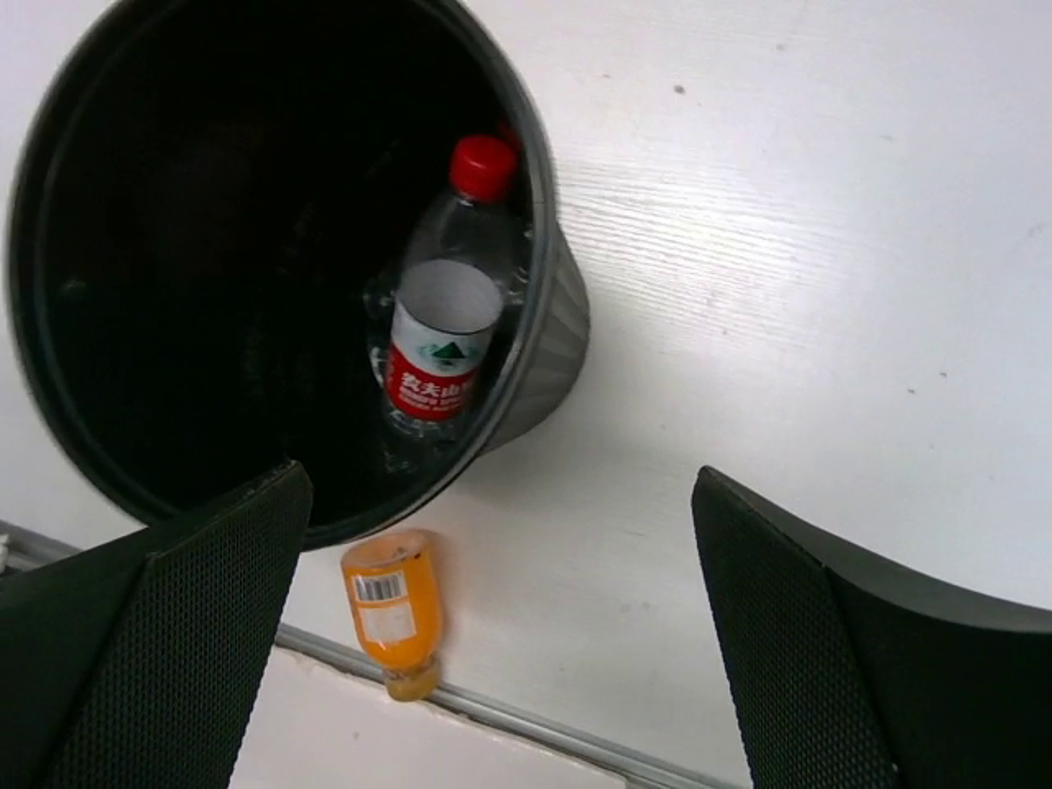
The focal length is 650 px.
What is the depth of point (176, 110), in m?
0.299
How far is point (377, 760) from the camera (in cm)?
51.7
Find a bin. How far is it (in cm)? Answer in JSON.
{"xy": [232, 156], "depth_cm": 33.5}
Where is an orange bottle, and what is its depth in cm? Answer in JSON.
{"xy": [388, 571], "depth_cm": 44.6}
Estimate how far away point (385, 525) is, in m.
0.228
